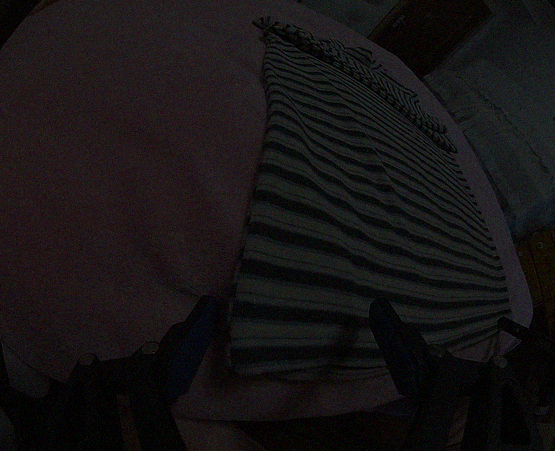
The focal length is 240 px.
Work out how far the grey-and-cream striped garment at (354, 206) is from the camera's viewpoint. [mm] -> approx. 169 millimeters
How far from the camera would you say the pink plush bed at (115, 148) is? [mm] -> approx. 110 millimeters
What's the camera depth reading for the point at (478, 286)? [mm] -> approx. 209 millimeters
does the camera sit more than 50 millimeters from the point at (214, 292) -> yes
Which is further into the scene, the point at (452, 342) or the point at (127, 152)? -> the point at (452, 342)
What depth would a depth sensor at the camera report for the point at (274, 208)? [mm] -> approx. 133 millimeters
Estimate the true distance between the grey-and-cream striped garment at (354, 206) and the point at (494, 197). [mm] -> approx. 681 millimeters
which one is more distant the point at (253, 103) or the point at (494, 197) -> the point at (494, 197)
